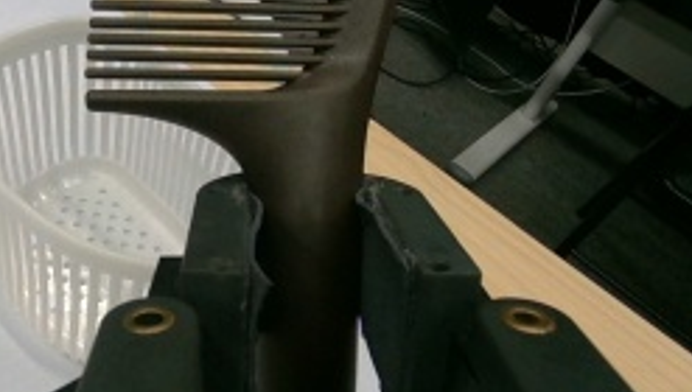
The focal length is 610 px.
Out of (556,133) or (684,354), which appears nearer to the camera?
(684,354)

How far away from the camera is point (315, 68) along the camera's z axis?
9.4cm

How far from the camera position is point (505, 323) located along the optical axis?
0.235 feet

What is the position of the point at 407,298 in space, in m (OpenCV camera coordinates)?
(0.007, 0.012, 0.076)

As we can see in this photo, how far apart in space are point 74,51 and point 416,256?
230 mm

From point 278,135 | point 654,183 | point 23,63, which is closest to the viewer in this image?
point 278,135

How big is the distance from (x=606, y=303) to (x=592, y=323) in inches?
0.91

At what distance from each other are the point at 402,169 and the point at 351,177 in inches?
13.34

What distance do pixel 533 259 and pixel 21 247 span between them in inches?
12.52

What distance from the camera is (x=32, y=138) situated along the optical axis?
0.265m

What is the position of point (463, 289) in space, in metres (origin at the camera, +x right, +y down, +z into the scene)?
(0.014, 0.011, 0.076)

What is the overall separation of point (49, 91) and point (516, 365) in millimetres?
253

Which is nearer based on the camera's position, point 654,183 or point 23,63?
point 23,63

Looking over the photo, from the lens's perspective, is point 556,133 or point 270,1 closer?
point 270,1

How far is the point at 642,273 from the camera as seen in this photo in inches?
56.34

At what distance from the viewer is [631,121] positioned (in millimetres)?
1817

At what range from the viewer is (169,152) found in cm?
28.2

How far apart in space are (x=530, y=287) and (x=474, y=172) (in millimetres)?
1060

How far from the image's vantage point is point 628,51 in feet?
4.818

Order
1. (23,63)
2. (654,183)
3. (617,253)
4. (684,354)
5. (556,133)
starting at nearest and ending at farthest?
(23,63) < (684,354) < (654,183) < (617,253) < (556,133)

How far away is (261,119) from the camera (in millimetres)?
90

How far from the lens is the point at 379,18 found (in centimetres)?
9.5

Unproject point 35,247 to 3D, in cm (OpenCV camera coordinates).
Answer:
(-10.3, 1.7, 19.0)
